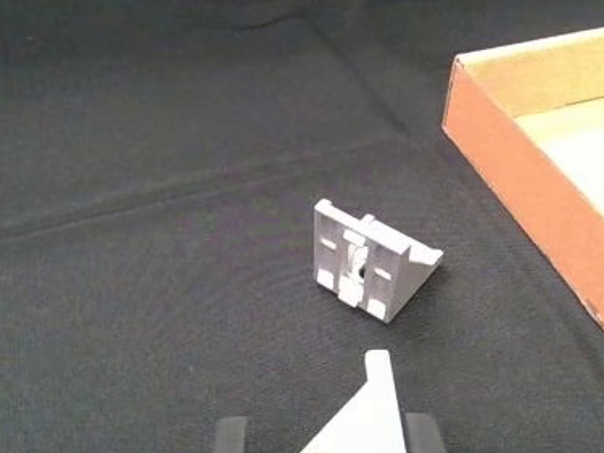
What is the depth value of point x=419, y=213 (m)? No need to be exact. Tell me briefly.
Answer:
Roughly 0.27 meters from the viewpoint.
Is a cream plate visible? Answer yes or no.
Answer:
no
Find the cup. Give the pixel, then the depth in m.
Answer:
I can't tell, because I don't see any cup.
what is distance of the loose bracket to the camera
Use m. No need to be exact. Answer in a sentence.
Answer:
The depth is 0.21 meters.
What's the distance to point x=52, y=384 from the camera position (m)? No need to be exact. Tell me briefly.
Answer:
Around 0.21 meters.
